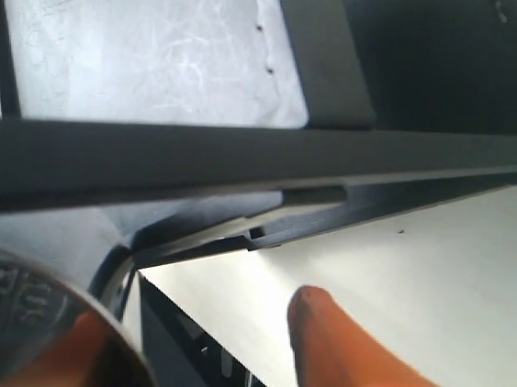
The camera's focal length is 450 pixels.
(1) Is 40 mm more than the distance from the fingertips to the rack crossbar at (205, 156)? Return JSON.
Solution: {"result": false}
